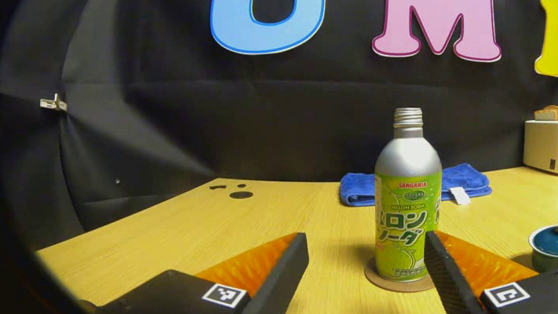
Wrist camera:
- Range to the surface at <246, 21>?
(1) 328cm
(2) 84cm
(3) 166cm
(4) 43cm
- 4
- Which lies at a shorter distance from the camera: the surface at <353, 228> or the surface at <432, 186>?
(1) the surface at <353, 228>
(2) the surface at <432, 186>
- 2
- Estimate depth: the surface at <506, 224>.
(1) 34cm
(2) 22cm
- 2
- camera to the surface at <537, 238> distance pls
(1) 11cm
(2) 20cm
(3) 3cm
(4) 6cm
- 1
- What's the 3D distance the surface at <476, 129> to the surface at <432, 186>?
(1) 43cm
(2) 84cm
(3) 22cm
- 1
- Depth reading at the surface at <552, 56>?
(1) 19cm
(2) 30cm
- 2
